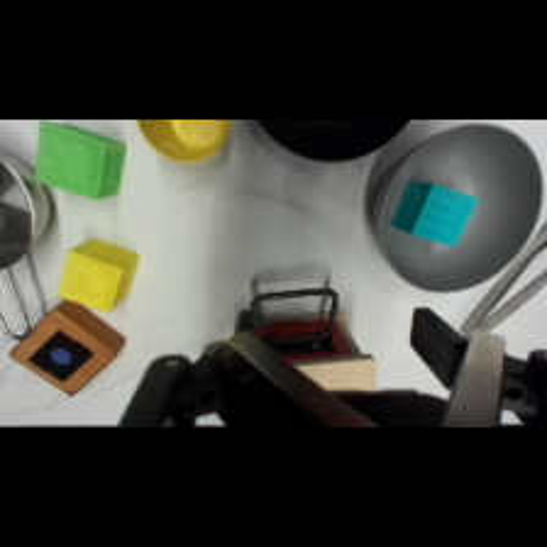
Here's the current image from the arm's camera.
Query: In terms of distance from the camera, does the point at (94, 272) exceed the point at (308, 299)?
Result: no
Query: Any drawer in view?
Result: yes
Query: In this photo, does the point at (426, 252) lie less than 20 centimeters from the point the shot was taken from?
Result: no
